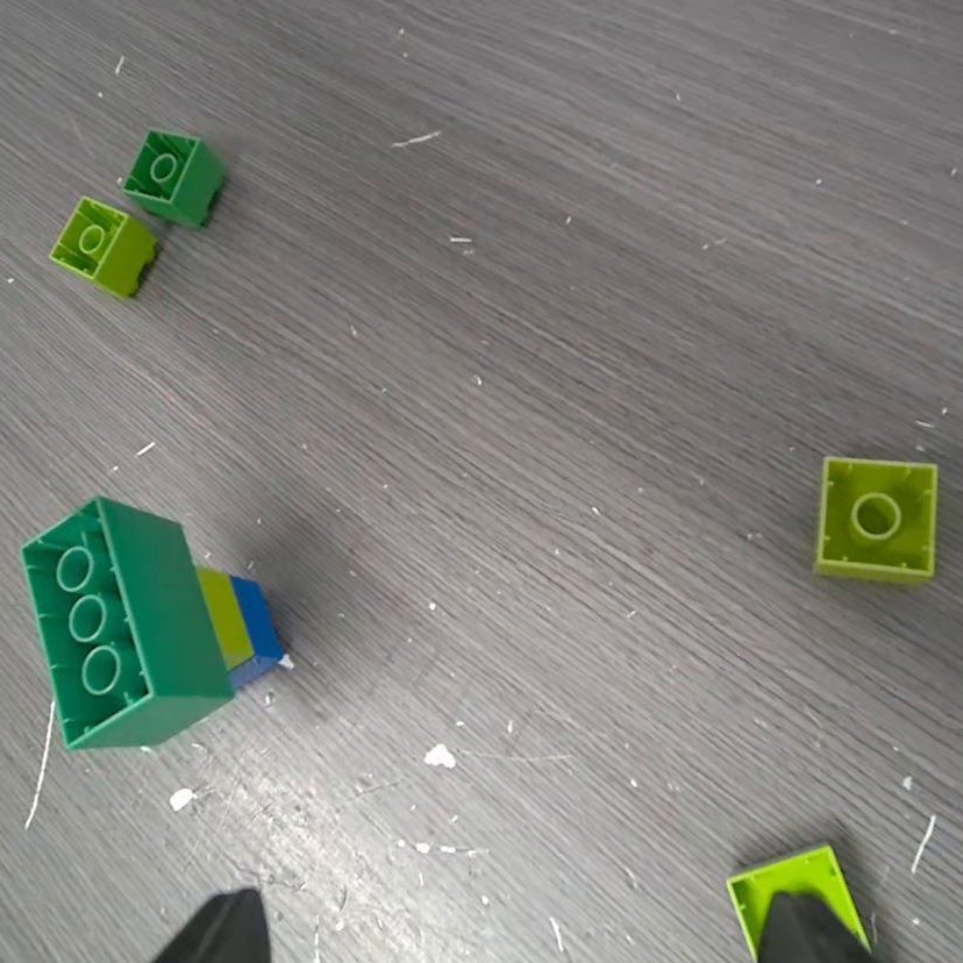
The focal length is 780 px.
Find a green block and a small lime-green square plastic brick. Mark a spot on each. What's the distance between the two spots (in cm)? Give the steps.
Green block: at (138, 670), depth: about 23.3 cm
Small lime-green square plastic brick: at (883, 500), depth: about 23.7 cm
Difference across the image: about 22.8 cm
Depth difference = 23.7 - 23.3 = 0.4 cm
Distance = sqrt(difference across the image^2 + depth difference^2) = sqrt(22.8^2 + 0.4^2) = 22.8 cm
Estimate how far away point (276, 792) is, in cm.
29.0
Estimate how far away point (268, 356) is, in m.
0.342
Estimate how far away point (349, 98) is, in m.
0.366
